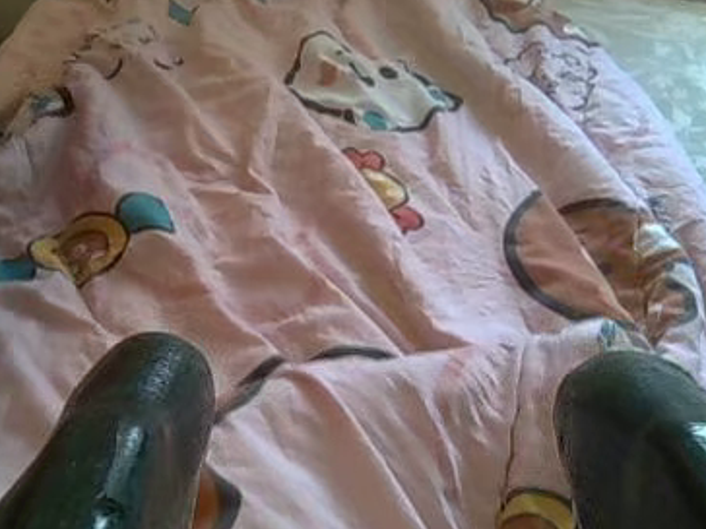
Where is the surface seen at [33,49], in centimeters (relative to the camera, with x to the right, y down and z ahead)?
(-35.0, -23.4, 86.9)

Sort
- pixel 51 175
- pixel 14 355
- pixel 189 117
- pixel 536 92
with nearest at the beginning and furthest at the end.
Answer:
pixel 14 355
pixel 51 175
pixel 189 117
pixel 536 92

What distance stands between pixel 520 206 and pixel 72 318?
1.342 ft

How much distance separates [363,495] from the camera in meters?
0.378

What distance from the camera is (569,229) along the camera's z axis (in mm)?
696

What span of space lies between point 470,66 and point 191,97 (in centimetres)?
32.7

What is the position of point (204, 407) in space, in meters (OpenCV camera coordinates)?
(-0.020, 0.019, 0.102)

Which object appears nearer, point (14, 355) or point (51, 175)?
point (14, 355)

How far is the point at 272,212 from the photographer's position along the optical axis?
25.58 inches

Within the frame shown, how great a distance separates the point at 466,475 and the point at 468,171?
40.9cm

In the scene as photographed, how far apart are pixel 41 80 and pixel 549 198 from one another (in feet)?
1.705

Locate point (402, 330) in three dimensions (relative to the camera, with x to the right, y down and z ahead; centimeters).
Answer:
(3.4, 4.8, 56.2)

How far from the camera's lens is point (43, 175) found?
63.0 centimetres

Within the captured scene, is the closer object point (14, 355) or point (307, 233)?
point (14, 355)

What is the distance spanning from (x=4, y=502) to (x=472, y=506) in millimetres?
374

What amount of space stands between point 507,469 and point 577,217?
1.189 ft

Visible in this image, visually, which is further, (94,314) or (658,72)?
(658,72)

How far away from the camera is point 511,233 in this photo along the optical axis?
69.4cm

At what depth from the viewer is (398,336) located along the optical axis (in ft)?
1.828

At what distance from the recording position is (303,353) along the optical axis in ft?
1.741

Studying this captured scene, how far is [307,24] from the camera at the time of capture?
3.114 feet

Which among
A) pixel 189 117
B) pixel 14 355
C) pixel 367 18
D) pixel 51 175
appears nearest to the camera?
pixel 14 355

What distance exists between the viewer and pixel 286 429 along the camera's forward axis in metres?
0.391
